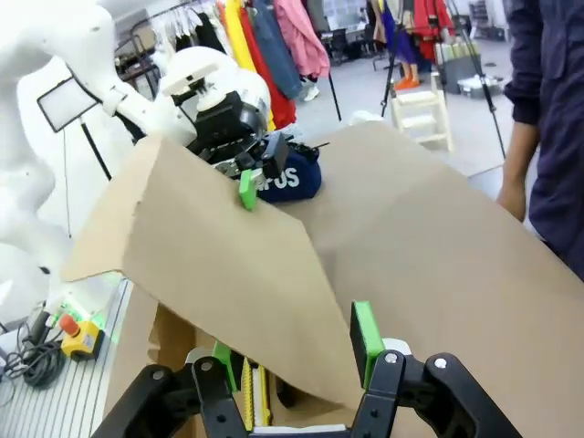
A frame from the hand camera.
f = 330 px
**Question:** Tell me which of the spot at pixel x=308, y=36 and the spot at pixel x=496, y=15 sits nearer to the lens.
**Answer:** The spot at pixel x=308, y=36.

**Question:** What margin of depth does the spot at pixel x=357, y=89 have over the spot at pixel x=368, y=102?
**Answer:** 0.56 metres.

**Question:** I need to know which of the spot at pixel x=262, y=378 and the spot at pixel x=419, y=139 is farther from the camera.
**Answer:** The spot at pixel x=419, y=139.

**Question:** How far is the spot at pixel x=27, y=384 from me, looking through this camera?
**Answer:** 0.56 metres.

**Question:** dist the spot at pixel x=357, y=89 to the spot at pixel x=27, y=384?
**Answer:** 4.36 metres.

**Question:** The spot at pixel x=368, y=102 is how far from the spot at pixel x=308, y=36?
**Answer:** 2.03 metres.

